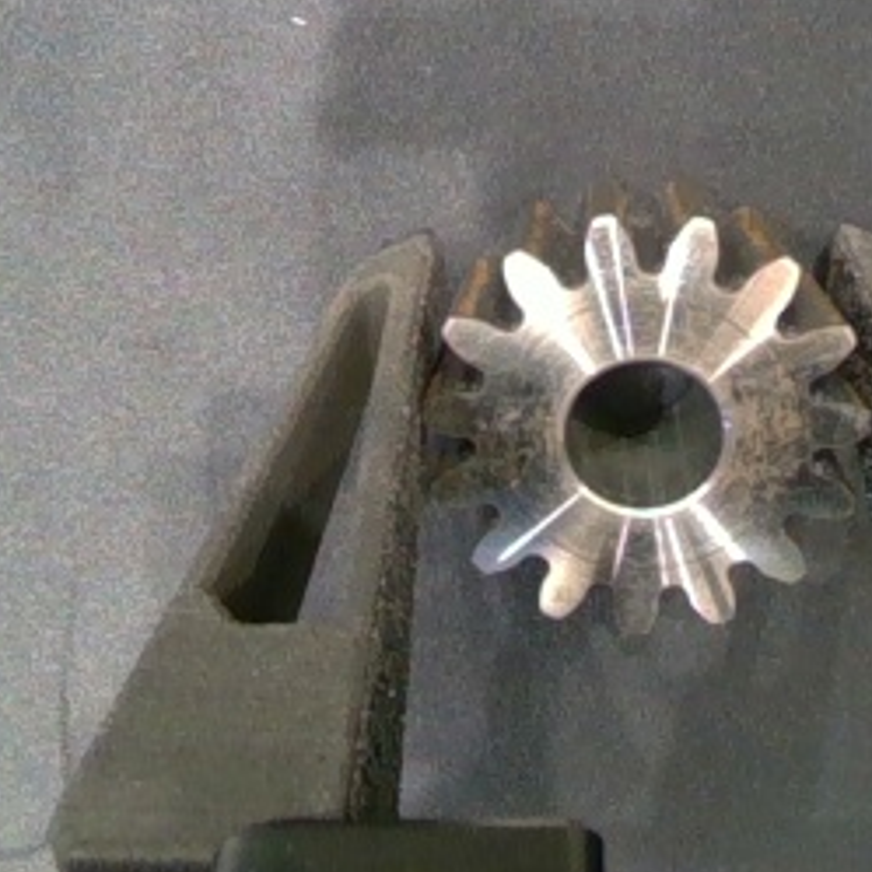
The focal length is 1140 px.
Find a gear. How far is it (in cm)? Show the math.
Position in the image: (642, 425)
Edge pixels: (458, 420), (857, 429)
Apparent size = √((857 − 458)² + (429 − 420)²) = 399 px
Physical size ≈ 3.7 cm
Distance = focal length × physical size / apparent size = 1140 × 3.7 / 399 = 10.6 cm
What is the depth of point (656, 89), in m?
0.12
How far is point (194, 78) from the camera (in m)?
0.12
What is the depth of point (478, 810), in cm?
15.1
